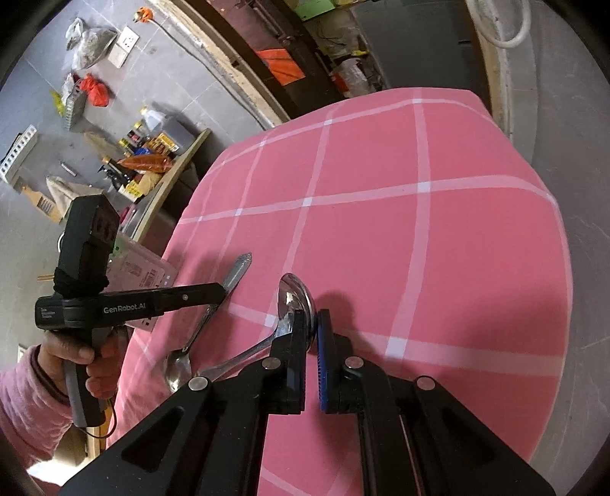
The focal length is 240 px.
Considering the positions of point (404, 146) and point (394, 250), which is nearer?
point (394, 250)

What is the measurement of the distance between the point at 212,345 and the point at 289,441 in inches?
4.55

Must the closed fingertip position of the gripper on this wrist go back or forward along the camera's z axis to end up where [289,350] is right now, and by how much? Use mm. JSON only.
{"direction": "back", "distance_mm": 41}

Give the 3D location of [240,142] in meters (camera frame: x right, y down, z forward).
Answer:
(-0.116, -0.204, 0.369)

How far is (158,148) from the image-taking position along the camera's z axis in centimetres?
73.6

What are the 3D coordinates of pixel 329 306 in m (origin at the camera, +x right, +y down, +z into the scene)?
(0.015, 0.030, 0.143)

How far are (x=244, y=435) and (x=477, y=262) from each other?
12.6cm

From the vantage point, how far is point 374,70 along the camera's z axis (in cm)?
109.4

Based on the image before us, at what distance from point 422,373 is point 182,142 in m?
0.887

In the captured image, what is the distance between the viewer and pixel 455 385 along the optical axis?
7.9 cm

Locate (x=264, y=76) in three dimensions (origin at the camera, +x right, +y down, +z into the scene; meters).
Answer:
(-0.137, -0.586, 0.584)

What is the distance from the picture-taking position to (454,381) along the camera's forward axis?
0.081m

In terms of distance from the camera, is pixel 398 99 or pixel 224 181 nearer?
pixel 398 99

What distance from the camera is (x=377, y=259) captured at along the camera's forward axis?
0.457 ft

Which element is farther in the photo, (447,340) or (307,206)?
(307,206)

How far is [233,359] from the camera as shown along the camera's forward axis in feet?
0.537

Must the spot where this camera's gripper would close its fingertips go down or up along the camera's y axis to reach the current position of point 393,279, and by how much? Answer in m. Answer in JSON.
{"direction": "up", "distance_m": 0.024}

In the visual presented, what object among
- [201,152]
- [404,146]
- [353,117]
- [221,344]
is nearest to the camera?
[404,146]

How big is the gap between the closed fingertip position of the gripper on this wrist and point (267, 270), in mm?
81

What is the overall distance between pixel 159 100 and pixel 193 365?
88.5 cm

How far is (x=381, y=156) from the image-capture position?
0.573 ft

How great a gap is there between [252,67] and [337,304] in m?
0.760

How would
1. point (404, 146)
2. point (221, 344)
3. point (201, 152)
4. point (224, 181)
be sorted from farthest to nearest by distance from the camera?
point (201, 152) → point (224, 181) → point (221, 344) → point (404, 146)

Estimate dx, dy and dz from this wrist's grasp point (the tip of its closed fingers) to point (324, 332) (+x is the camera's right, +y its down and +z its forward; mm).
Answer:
(7, -4, -29)

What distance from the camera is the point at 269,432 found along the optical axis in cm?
11.9

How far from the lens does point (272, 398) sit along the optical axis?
67 millimetres

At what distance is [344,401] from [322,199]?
16.3cm
